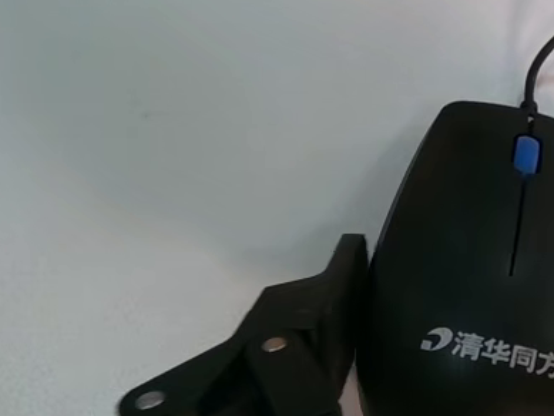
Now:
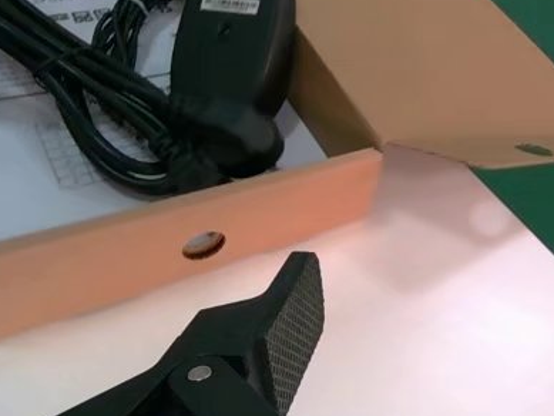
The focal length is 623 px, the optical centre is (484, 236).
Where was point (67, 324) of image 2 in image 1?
out of view
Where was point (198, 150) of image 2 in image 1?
out of view
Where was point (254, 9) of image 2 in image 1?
out of view
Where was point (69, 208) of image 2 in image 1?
out of view
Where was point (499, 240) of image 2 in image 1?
out of view
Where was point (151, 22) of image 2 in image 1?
out of view
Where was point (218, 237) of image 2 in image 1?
out of view
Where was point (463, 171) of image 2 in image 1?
out of view
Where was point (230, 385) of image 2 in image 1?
on the gripper
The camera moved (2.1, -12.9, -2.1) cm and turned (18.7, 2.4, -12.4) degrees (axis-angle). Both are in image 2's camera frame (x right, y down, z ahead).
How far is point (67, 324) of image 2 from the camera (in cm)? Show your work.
In image 1: out of view, so can't triangulate
Estimated depth ≈ 25.0 cm
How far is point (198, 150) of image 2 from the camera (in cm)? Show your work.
In image 1: out of view, so can't triangulate
Estimated depth ≈ 30.0 cm
